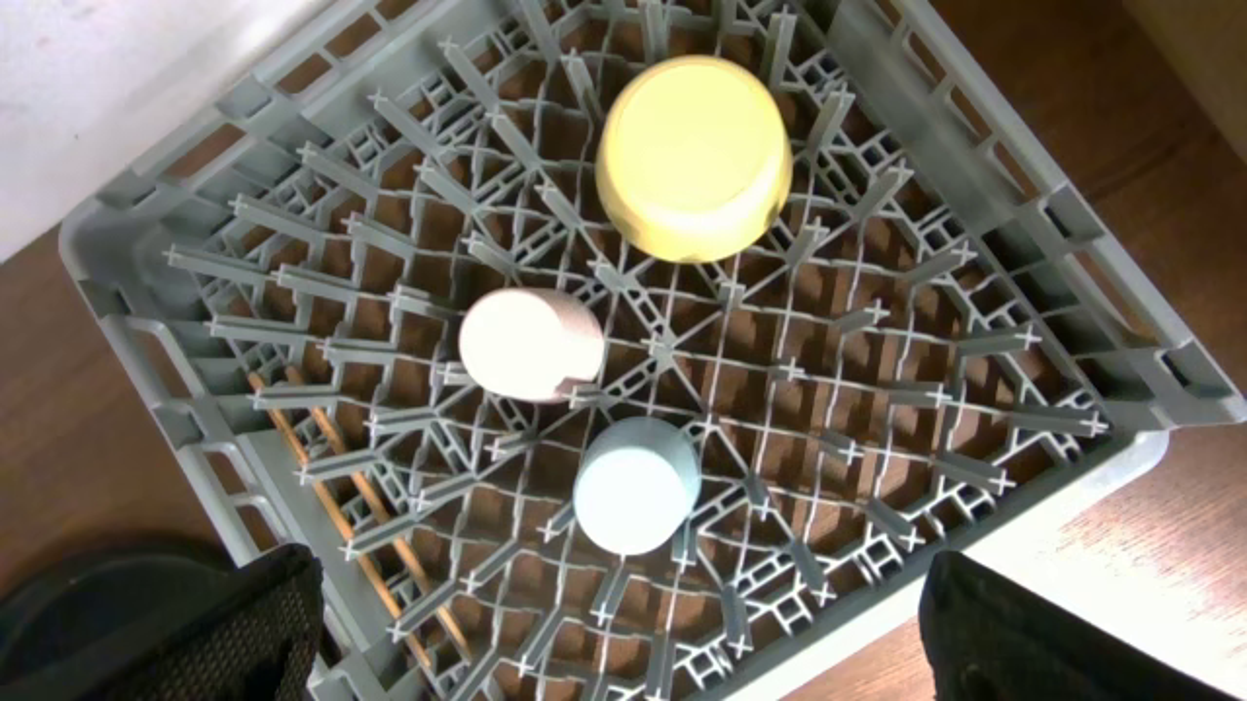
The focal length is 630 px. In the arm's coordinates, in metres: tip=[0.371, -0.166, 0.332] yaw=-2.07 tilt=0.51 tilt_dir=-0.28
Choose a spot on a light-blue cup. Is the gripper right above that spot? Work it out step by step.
Light-blue cup: pixel (638, 479)
Spot straight below the gripper: (676, 443)
Gap right in the picture ~ -0.019 m
Gap up in the picture ~ -0.017 m
Picture right, in the arm's axes = (cos(yaw), sin(yaw)) = (cos(-2.07), sin(-2.07)) = (-0.479, -0.878)
Picture up, in the arm's axes = (-sin(yaw), cos(yaw)) = (0.878, -0.479)
Move = gap right * picture right + gap up * picture up = -0.019 * (-0.479, -0.878) + (-0.017) * (0.878, -0.479) = (-0.006, 0.025) m
Target = tip + move = (0.371, -0.166) + (-0.006, 0.025) = (0.365, -0.141) m
Length of the move = sqrt((-0.006)**2 + 0.025**2) = 0.026 m
Lined up (within 0.02 m)? 0.026 >= 0.02, so no
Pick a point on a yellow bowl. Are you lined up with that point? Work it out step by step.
Yellow bowl: pixel (694, 156)
Spot straight below the gripper: (676, 443)
Gap right in the picture ~ 0.010 m
Gap up in the picture ~ 0.157 m
Picture right, in the arm's axes = (cos(yaw), sin(yaw)) = (cos(-2.07), sin(-2.07)) = (-0.479, -0.878)
Picture up, in the arm's axes = (-sin(yaw), cos(yaw)) = (0.878, -0.479)
Move = gap right * picture right + gap up * picture up = 0.010 * (-0.479, -0.878) + 0.157 * (0.878, -0.479) = (0.133, -0.084) m
Target = tip + move = (0.371, -0.166) + (0.133, -0.084) = (0.504, -0.250) m
Length of the move = sqrt(0.133**2 + (-0.084)**2) = 0.157 m
Lined up (within 0.02 m)? 0.157 >= 0.02, so no
